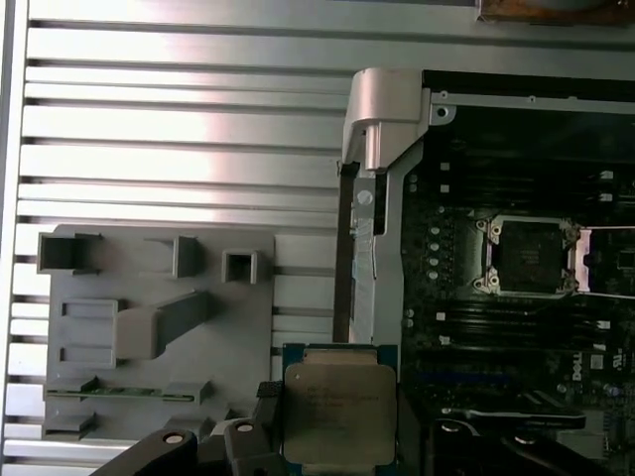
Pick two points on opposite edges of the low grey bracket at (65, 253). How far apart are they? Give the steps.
Actual size ≈ 4.5 cm
Opposite edges: (38, 253), (90, 254)
Apparent size = sqrt((90 - 38)^2 + (254 - 253)^2) = 52 px
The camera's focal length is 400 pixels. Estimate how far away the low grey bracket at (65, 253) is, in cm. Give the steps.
Distance = focal length * actual size / apparent size = 400 * 4.5 / 52 = 34.6 cm
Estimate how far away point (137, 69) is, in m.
0.396
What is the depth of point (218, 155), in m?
0.393
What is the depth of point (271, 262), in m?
0.385
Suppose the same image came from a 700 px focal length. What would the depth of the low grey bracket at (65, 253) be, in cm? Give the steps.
Distance = focal length * actual size / apparent size = 700 * 4.5 / 52 = 60.6 cm
